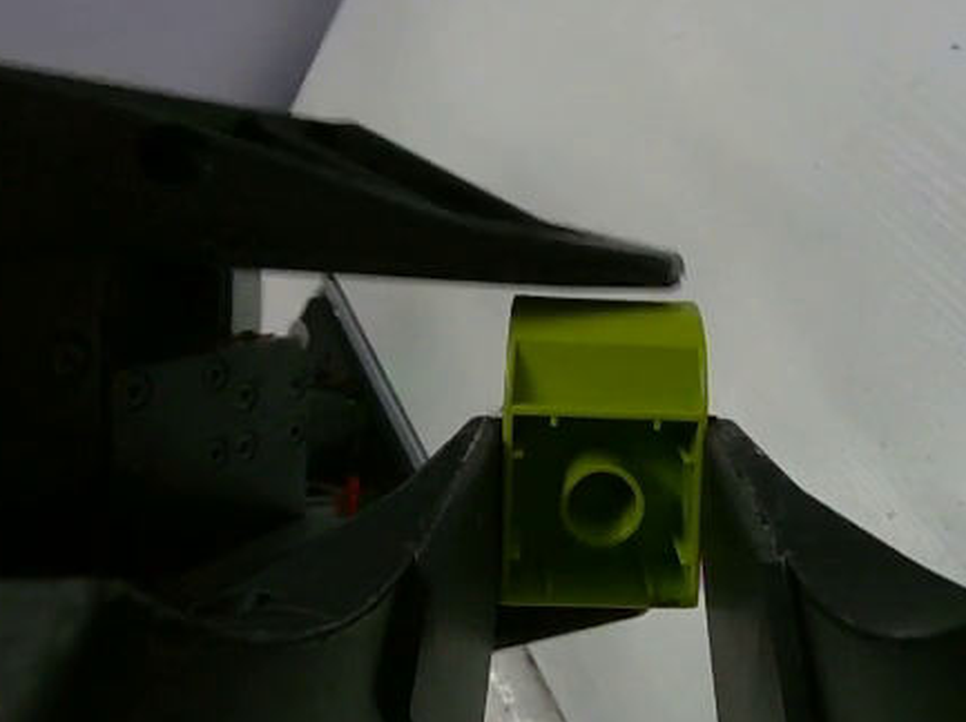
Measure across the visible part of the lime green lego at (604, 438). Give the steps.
Real size ≈ 4.8 cm
Opposite edges: (597, 605), (610, 300)
Size in the image = √((610 - 597)² + (605 - 300)²) = 305 px
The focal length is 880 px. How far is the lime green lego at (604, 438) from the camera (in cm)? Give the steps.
Distance = focal length × real size / size in the image = 880 × 4.8 / 305 = 13.8 cm
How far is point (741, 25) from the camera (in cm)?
38.0
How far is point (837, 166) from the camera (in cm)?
34.2
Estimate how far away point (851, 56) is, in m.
0.342
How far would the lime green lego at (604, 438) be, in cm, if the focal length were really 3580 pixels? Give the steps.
Distance = focal length × real size / size in the image = 3580 × 4.8 / 305 = 56.3 cm
